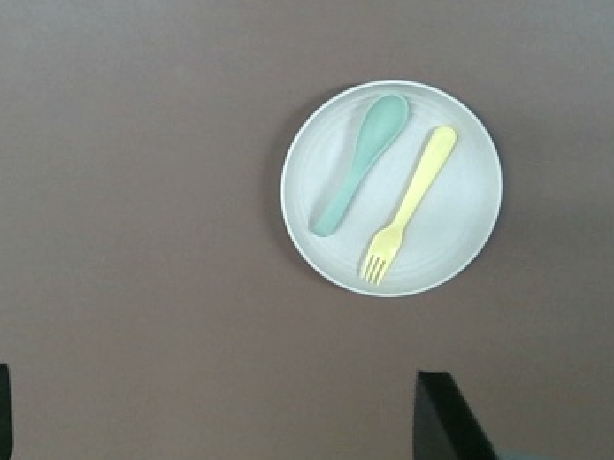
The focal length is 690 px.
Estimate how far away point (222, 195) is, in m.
0.646
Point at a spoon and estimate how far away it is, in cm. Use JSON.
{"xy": [386, 117], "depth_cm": 61.7}
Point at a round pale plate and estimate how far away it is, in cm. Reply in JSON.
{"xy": [450, 230], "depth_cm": 64.1}
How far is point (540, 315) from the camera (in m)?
0.656
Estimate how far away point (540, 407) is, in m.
0.669
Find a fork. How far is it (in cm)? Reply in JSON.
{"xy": [386, 241], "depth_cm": 63.7}
